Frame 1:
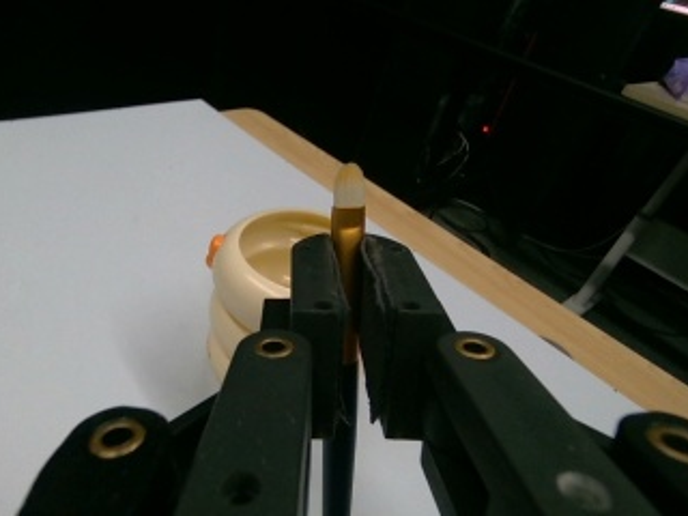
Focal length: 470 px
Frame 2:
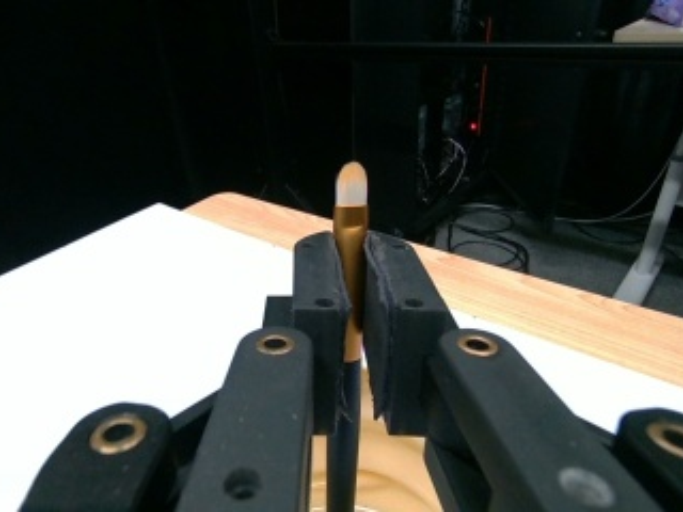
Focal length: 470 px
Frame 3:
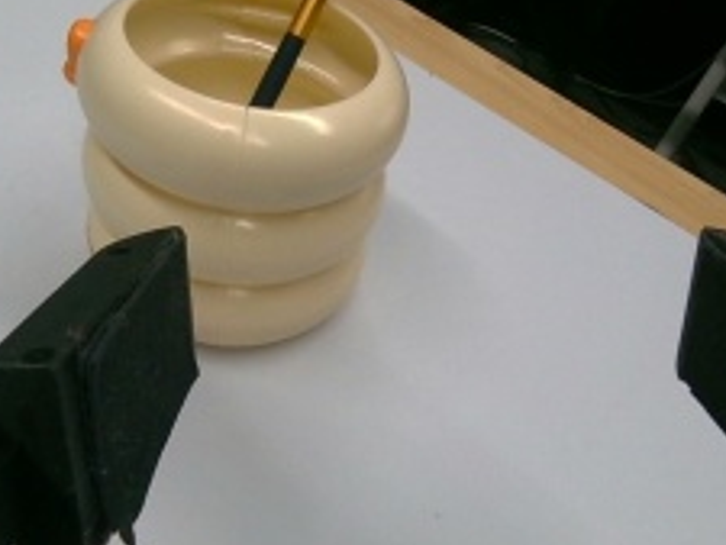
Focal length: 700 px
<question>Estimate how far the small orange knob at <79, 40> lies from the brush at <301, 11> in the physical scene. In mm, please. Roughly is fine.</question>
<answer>approximately 71 millimeters</answer>
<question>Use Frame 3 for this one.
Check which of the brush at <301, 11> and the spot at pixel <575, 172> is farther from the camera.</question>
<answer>the spot at pixel <575, 172></answer>
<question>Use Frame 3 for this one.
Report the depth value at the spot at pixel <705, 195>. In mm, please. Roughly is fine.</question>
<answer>approximately 440 millimeters</answer>
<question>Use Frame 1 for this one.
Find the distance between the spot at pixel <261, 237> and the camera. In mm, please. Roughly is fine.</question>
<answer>approximately 299 millimeters</answer>
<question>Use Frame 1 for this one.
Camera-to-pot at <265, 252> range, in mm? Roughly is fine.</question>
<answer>approximately 308 millimeters</answer>
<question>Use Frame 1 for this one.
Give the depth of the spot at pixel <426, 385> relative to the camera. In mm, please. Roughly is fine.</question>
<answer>approximately 79 millimeters</answer>
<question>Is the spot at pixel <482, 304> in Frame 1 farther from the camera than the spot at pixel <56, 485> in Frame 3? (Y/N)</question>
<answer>Y</answer>
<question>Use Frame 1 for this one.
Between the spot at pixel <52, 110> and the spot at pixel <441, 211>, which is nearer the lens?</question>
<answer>the spot at pixel <52, 110></answer>
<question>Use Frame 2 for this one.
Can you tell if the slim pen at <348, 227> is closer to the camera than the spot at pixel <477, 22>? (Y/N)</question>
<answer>Y</answer>
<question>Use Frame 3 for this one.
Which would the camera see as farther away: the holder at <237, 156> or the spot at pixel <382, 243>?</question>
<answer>the spot at pixel <382, 243></answer>
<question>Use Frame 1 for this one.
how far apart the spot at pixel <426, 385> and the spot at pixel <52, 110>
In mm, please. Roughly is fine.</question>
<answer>approximately 1270 millimeters</answer>
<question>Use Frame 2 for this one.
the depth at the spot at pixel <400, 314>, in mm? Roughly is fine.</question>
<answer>approximately 78 millimeters</answer>
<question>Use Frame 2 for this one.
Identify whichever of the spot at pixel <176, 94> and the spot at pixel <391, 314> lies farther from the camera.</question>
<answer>the spot at pixel <176, 94></answer>
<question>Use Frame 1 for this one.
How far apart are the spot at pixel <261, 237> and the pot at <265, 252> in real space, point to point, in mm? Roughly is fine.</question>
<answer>approximately 14 millimeters</answer>
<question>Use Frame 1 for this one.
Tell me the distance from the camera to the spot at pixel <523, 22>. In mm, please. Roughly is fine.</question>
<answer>approximately 1817 millimeters</answer>
